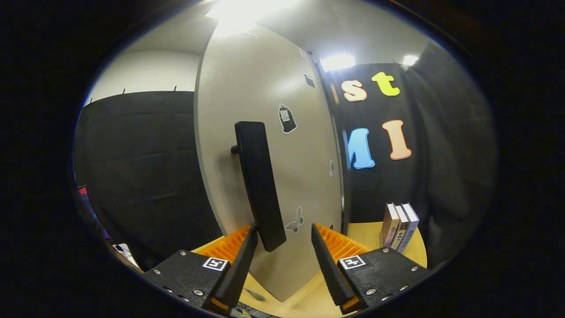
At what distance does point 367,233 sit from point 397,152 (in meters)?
0.64

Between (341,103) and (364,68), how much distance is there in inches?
18.23

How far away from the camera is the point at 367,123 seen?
0.86 meters

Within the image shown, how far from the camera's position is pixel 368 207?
2.906 ft

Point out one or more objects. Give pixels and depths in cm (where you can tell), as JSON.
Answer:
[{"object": "cabinet door", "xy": [265, 88]}, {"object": "books", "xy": [401, 225]}, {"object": "worktop", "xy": [368, 232], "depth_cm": 61.6}]

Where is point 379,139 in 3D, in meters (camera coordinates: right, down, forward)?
(0.635, -0.200, 0.830)

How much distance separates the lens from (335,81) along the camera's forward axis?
0.93m

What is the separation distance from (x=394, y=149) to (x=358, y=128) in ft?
1.01

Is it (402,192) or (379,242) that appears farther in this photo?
(402,192)

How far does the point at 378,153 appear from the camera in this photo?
0.84 m

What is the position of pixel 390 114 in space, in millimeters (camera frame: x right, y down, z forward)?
(735, -409, 763)

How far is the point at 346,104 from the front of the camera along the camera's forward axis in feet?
3.03

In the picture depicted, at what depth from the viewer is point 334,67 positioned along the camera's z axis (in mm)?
906

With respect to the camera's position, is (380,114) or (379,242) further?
(380,114)

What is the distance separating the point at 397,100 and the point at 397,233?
3.259 feet

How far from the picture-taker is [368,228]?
2.143 ft

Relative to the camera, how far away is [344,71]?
0.88m
